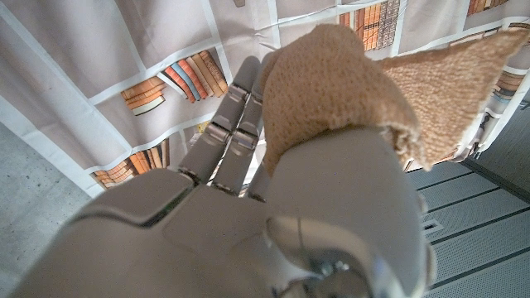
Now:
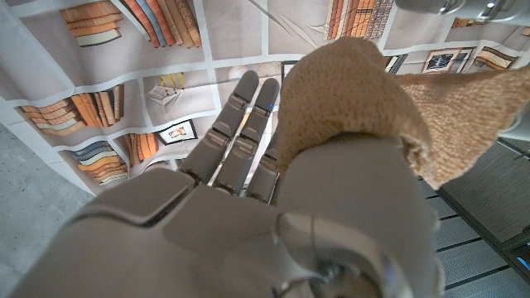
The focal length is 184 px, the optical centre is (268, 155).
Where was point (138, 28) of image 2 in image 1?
[177, 90]
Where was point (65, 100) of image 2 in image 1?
[125, 160]
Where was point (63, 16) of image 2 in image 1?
[123, 96]
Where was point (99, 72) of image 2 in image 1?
[150, 132]
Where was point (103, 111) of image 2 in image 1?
[154, 163]
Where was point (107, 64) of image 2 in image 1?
[155, 125]
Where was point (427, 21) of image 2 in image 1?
[439, 16]
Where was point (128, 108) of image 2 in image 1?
[173, 157]
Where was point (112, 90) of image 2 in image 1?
[160, 145]
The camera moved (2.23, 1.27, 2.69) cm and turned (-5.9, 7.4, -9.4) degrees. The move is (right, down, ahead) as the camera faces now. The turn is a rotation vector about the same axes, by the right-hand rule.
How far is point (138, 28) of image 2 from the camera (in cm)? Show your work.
Match in image 1: (177, 90)
Lens distortion: small, but non-square pixels can throw off triangulation
Depth ≈ 41.9 cm
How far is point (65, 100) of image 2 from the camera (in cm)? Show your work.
Match in image 1: (125, 160)
Lens distortion: small
Corrected for the turn = (125, 160) rotated by (5.9, -7.4, 9.4) degrees = (84, 112)
Disparity in x = 84 − 65 = 19 px
Pixels from centre = 84 − 268 = -184 px
Depth = (focal length × move right − pixels from centre × move ahead) / disparity = (184 × 2.23 − (-184) × 2.69) / 19 = (410.32 − (-494.96)) / 19 = 905.28 / 19 = 47.6 cm
